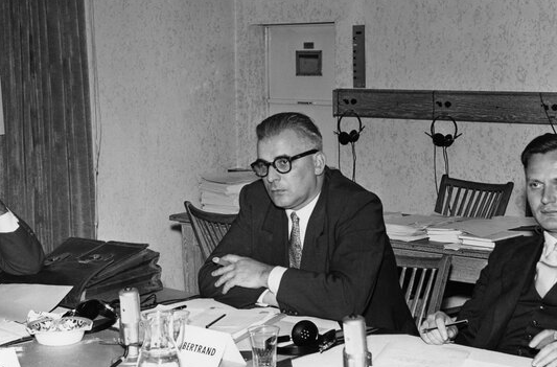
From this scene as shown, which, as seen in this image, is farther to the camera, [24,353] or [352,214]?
[352,214]

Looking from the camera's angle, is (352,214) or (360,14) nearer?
(352,214)

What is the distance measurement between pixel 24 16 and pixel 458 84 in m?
2.34

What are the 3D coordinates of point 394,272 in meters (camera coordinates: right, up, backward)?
(0.38, -0.29, -3.12)

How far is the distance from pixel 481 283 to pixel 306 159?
0.68 metres

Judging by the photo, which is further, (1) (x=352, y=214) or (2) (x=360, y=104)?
(2) (x=360, y=104)

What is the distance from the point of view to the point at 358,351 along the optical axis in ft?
6.76

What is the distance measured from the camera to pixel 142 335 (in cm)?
238

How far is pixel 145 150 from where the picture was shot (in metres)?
5.50

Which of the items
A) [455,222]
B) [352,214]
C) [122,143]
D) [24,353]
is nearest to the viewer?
[24,353]

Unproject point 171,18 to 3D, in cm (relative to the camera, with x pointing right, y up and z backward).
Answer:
(-63, 97, -561)

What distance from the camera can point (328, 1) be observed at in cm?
571

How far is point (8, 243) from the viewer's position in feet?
10.1

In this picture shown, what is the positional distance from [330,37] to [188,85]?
0.91 metres

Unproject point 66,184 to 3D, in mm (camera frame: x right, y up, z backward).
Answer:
(-1095, -5, -4914)

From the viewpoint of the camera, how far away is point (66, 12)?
15.8 feet

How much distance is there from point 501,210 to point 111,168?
211 centimetres

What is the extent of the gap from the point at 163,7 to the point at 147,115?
639mm

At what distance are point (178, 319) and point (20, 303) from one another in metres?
0.74

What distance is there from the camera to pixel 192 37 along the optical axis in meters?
5.77

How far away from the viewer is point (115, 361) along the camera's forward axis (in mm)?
2319

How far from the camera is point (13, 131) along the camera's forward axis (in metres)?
4.69

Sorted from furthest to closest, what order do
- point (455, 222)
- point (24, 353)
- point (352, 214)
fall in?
point (455, 222)
point (352, 214)
point (24, 353)
